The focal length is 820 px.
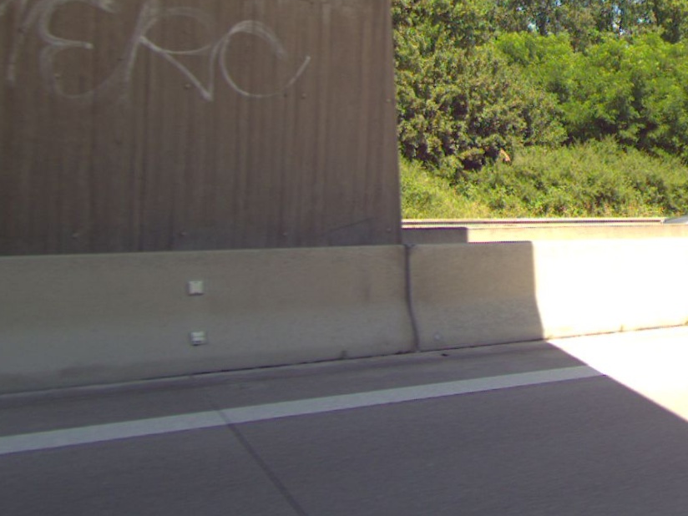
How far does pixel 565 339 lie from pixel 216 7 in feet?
13.3

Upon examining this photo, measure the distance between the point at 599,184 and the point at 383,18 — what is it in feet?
95.6

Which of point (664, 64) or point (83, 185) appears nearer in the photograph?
point (83, 185)

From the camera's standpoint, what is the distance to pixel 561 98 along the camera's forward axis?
44355 millimetres

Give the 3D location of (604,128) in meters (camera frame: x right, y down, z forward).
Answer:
(12.59, -6.02, 38.31)

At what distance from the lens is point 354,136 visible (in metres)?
7.77

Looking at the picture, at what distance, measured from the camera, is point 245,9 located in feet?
23.8

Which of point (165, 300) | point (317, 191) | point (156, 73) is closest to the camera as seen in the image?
point (165, 300)

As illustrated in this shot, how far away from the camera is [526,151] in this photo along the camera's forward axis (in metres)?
35.3

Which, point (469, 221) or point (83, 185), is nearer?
point (83, 185)

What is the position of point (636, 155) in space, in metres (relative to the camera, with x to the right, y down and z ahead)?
(13.98, -4.63, 37.73)

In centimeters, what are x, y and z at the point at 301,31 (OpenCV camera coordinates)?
(-39, -197, 747)

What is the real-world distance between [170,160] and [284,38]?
141 centimetres

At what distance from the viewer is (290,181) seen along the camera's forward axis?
25.1 feet

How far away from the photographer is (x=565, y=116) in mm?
43947

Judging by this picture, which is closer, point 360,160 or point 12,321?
point 12,321

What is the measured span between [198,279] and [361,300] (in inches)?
51.0

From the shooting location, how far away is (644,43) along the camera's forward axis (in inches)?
1827

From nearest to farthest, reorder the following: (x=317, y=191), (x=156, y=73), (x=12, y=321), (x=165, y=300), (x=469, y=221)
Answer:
(x=12, y=321) < (x=165, y=300) < (x=156, y=73) < (x=317, y=191) < (x=469, y=221)

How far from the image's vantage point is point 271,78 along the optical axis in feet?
24.4

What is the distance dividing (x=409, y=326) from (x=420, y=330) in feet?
0.39

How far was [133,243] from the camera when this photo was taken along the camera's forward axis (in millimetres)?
7319

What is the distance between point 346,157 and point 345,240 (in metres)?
0.76
